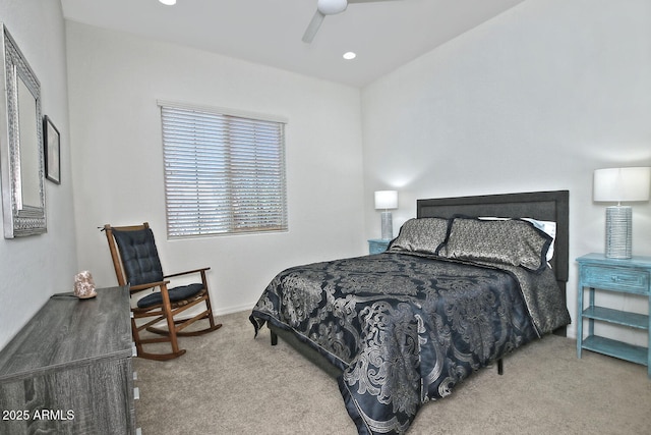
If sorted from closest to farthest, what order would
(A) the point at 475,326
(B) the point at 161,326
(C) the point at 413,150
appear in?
(A) the point at 475,326
(B) the point at 161,326
(C) the point at 413,150

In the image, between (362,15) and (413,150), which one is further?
(413,150)

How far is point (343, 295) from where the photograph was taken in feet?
6.42

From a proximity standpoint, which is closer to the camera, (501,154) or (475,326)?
(475,326)

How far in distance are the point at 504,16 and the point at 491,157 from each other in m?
1.28

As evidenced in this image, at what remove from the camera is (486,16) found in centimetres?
303

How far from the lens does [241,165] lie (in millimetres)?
3771

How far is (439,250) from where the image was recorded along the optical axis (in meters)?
2.96

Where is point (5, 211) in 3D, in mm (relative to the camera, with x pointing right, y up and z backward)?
(-1146, 22, -1149)

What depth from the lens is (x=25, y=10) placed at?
1562 mm

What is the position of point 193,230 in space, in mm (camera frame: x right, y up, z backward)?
(-1429, -143, -3480)

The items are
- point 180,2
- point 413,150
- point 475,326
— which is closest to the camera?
point 475,326

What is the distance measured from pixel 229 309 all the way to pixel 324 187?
6.45 feet

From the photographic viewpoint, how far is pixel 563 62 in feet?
8.62

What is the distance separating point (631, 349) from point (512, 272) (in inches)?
37.6

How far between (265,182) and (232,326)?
5.59 ft

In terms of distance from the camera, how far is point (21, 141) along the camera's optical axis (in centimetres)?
137

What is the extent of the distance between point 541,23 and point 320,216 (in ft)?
9.84

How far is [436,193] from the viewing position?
3.71 metres

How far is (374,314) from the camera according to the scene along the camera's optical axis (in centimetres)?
167

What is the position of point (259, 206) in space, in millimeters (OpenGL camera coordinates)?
(-802, 137, -3924)

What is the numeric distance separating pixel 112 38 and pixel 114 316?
284 centimetres
